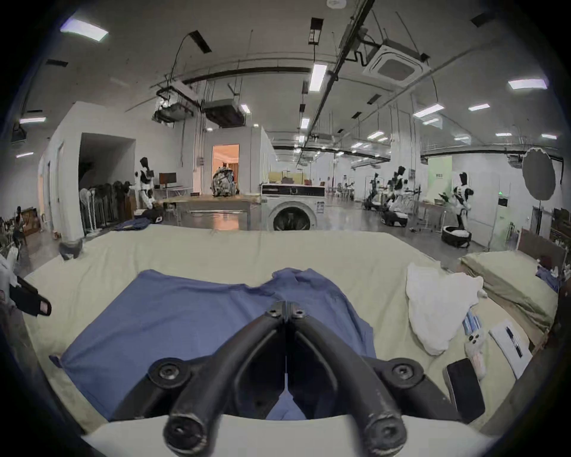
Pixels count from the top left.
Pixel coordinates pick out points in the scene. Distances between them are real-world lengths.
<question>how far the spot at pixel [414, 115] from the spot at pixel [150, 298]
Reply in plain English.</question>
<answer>In the real scene, the spot at pixel [414, 115] and the spot at pixel [150, 298] are separated by 6.35 meters, point to point.</answer>
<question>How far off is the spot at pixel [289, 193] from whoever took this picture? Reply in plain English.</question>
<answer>The spot at pixel [289, 193] has a depth from the camera of 1.46 meters.</answer>
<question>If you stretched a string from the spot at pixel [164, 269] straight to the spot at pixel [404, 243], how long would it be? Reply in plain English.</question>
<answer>Between the spot at pixel [164, 269] and the spot at pixel [404, 243], the distance is 1.17 meters.</answer>
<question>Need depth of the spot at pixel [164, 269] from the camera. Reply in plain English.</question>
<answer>The distance from the camera to the spot at pixel [164, 269] is 0.49 meters.</answer>
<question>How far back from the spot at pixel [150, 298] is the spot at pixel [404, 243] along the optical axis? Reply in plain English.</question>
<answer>The range offset of the spot at pixel [404, 243] beyond the spot at pixel [150, 298] is 0.48 meters.</answer>
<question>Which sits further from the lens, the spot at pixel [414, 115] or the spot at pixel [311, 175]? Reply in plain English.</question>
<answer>Between the spot at pixel [311, 175] and the spot at pixel [414, 115], the more distant from the lens is the spot at pixel [311, 175].</answer>
